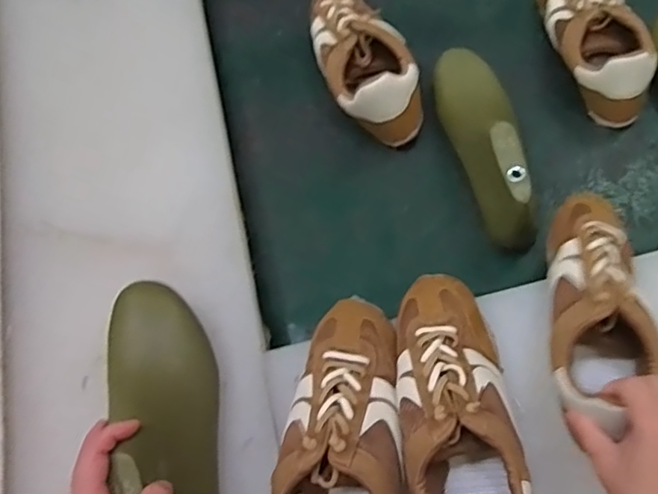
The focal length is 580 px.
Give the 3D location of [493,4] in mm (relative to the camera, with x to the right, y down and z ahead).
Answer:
(225, -317, 805)

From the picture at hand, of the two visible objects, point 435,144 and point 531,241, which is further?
point 435,144

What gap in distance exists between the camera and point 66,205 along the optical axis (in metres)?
0.681

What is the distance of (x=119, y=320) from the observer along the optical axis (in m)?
0.568

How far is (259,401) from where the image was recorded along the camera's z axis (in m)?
0.536

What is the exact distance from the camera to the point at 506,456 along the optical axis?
41.1cm

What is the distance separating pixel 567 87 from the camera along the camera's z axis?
71.4cm

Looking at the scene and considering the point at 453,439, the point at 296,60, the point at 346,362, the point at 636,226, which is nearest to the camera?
the point at 453,439

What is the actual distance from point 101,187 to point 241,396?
29.1cm

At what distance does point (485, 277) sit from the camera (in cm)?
59.8

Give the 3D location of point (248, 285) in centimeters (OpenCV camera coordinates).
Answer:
(-7.5, 4.2, 60.4)

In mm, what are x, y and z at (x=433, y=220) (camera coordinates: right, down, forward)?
(121, -27, 657)

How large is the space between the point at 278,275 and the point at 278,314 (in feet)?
0.161

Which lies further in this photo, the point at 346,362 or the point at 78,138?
the point at 78,138

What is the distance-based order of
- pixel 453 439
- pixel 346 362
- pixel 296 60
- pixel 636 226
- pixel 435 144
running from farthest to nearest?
1. pixel 296 60
2. pixel 435 144
3. pixel 636 226
4. pixel 346 362
5. pixel 453 439

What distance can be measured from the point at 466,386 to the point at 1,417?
41.8cm

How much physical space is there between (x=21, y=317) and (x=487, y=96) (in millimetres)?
536

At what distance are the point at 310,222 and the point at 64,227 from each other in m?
0.248

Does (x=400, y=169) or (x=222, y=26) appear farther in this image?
(x=222, y=26)

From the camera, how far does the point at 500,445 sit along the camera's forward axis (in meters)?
0.412

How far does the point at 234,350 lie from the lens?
56.1 centimetres

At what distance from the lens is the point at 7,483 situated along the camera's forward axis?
1.753 ft

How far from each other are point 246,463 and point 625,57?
1.886 ft
